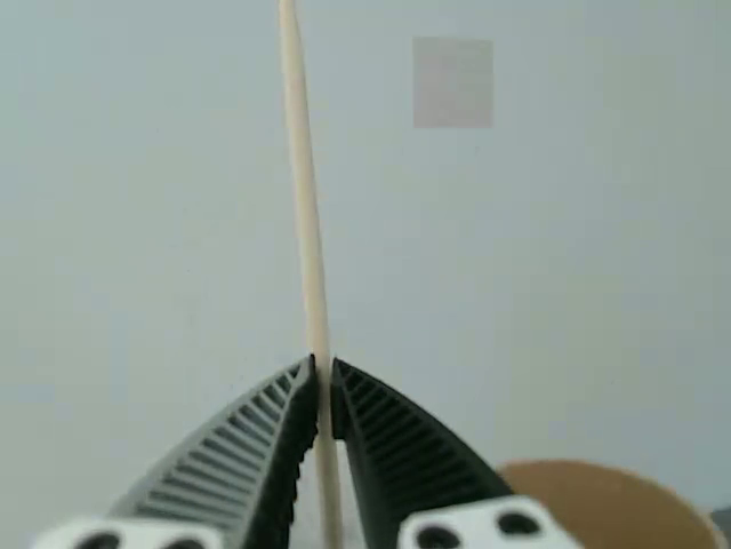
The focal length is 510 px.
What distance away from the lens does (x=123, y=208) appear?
349 mm

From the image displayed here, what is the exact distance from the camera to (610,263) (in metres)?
0.40

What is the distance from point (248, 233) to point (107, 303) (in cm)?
10.6

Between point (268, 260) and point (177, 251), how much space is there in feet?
0.20

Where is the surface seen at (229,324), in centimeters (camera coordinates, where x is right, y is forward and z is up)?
(-9.8, 37.0, -3.3)

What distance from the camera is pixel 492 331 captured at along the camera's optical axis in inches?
15.36

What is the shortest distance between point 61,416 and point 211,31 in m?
0.28

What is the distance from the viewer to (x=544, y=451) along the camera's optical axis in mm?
413

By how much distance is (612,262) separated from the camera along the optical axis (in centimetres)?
39.8

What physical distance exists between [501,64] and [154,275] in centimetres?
28.2

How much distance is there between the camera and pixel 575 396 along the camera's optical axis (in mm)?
411

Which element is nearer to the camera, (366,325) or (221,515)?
(221,515)

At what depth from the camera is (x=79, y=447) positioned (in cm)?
36.3

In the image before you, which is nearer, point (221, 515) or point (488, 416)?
point (221, 515)

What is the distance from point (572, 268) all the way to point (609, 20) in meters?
0.18

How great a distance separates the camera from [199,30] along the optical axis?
341mm

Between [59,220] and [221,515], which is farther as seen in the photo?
[59,220]

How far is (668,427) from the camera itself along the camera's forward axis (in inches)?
16.85

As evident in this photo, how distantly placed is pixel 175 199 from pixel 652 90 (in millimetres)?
354

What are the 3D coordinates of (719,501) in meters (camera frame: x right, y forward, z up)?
(0.305, 0.442, -0.192)

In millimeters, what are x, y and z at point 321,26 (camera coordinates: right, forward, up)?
(-29, 338, 164)
